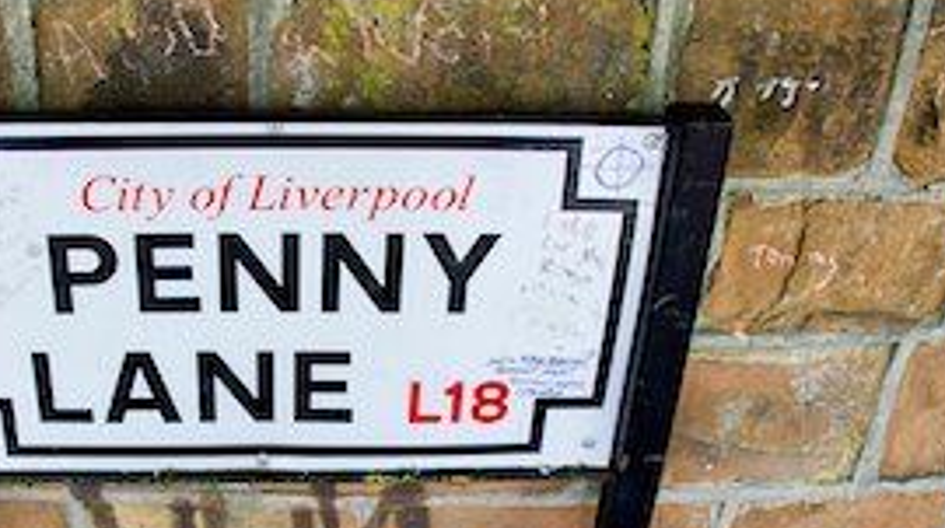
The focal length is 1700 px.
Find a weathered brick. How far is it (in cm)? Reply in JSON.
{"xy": [463, 47], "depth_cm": 180.8}
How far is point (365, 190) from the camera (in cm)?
178.6
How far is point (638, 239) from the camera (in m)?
1.81
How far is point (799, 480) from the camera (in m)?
2.13
